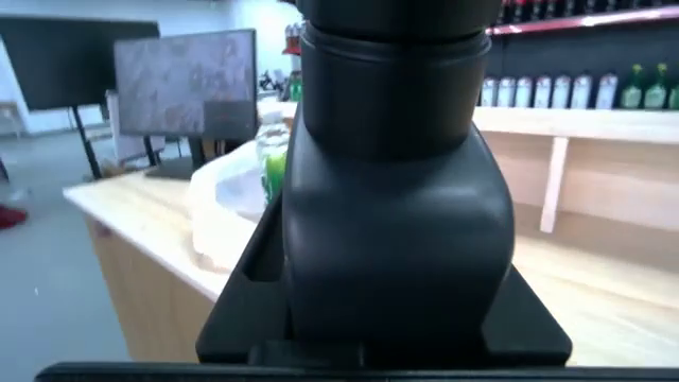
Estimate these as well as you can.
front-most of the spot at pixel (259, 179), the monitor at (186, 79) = spot at pixel (259, 179)
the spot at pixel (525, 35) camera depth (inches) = 78.2
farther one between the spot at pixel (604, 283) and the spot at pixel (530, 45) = spot at pixel (530, 45)
